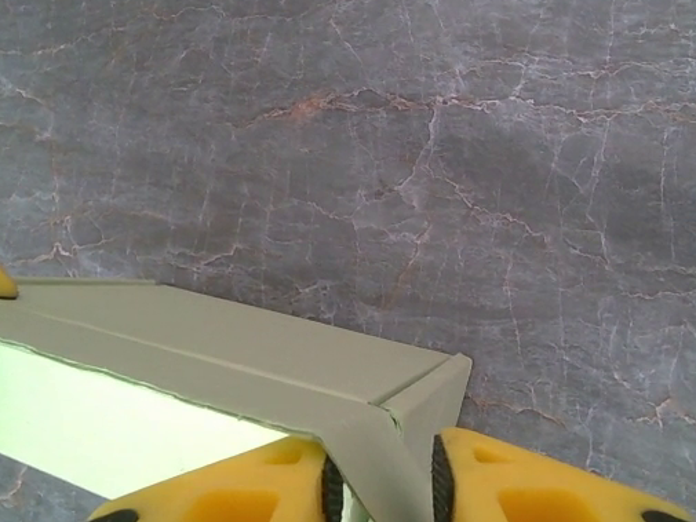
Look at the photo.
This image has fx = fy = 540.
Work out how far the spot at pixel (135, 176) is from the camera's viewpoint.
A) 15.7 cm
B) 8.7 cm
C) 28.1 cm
C) 28.1 cm
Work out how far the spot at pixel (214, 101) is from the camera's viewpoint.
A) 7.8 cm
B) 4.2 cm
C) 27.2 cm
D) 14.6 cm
C) 27.2 cm
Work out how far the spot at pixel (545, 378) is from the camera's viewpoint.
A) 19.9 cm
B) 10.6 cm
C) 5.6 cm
A) 19.9 cm
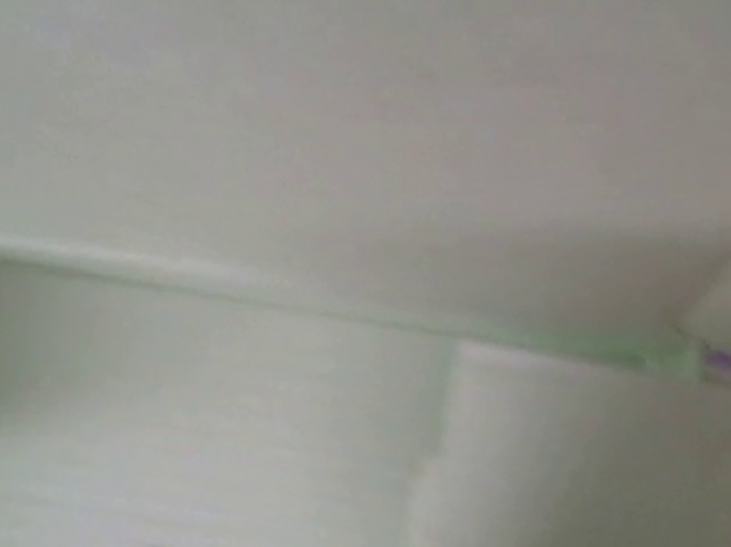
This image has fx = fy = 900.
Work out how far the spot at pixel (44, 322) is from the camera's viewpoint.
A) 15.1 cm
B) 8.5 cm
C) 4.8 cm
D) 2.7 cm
A) 15.1 cm
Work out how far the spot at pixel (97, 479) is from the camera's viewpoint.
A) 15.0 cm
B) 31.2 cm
A) 15.0 cm
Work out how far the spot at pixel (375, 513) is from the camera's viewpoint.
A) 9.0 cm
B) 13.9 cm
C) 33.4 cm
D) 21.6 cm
B) 13.9 cm
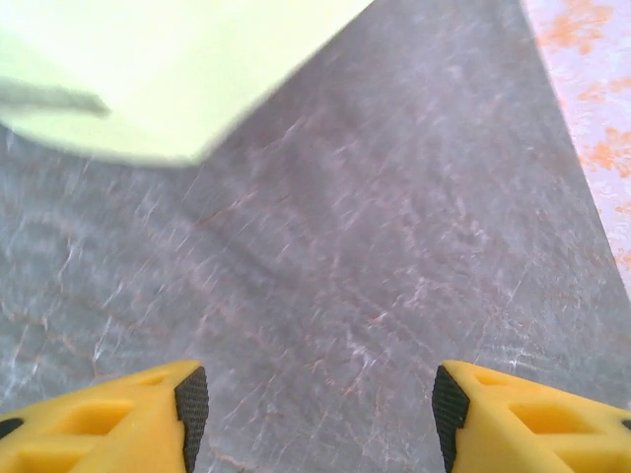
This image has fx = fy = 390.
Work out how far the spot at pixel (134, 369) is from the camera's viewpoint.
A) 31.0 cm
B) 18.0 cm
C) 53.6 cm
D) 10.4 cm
B) 18.0 cm
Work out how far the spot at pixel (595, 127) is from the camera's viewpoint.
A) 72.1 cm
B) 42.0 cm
B) 42.0 cm
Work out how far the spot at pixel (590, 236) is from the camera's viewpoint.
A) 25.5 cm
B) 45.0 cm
B) 45.0 cm
